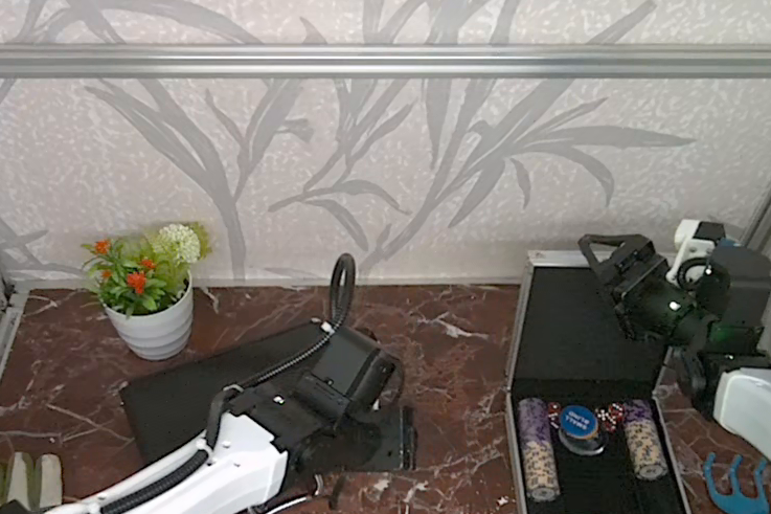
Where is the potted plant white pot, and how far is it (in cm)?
(143, 280), 102.9 cm
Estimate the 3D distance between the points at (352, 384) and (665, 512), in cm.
53.1
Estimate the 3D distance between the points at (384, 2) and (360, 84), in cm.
11.3
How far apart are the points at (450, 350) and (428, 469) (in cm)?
21.5
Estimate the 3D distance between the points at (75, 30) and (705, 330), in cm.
80.5
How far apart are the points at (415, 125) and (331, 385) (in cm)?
53.8
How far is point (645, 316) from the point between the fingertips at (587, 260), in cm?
12.2
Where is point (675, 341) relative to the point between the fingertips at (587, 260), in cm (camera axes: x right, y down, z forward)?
5.6, 10.1, -11.6
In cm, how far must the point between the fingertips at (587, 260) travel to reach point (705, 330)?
20.3
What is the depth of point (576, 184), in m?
1.138
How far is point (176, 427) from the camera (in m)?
1.021
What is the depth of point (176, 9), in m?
0.928
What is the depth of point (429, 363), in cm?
113.4
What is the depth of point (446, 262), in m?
1.244
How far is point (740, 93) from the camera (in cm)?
102.3
